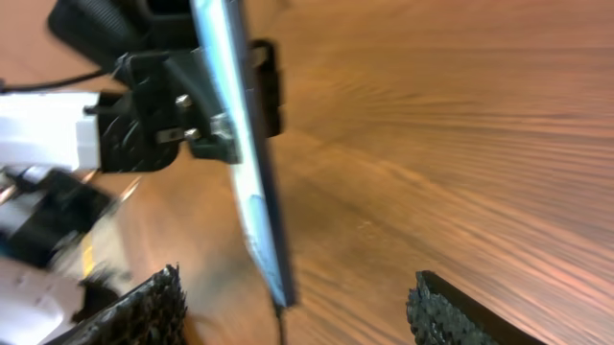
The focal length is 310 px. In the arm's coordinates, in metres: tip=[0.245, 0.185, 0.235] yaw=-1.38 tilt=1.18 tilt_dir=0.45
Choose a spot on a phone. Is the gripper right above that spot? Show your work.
Phone: pixel (240, 91)
Going straight down, the gripper lands: below the picture
Error right in the picture ≈ -0.007 m
Error up in the picture ≈ 0.063 m
Picture right, in the arm's axes = (cos(yaw), sin(yaw)) = (cos(-1.38), sin(-1.38)) = (0.190, -0.982)
Picture up, in the arm's axes = (-sin(yaw), cos(yaw)) = (0.982, 0.190)
Move = error right * picture right + error up * picture up = -0.007 * (0.190, -0.982) + 0.063 * (0.982, 0.190) = (0.061, 0.019) m
Target = tip + move = (0.245, 0.185) + (0.061, 0.019) = (0.306, 0.204) m
Distance to move = sqrt(0.061^2 + 0.019^2) = 0.064 m
Lined up (within 0.02 m)? 0.064 >= 0.02, so no
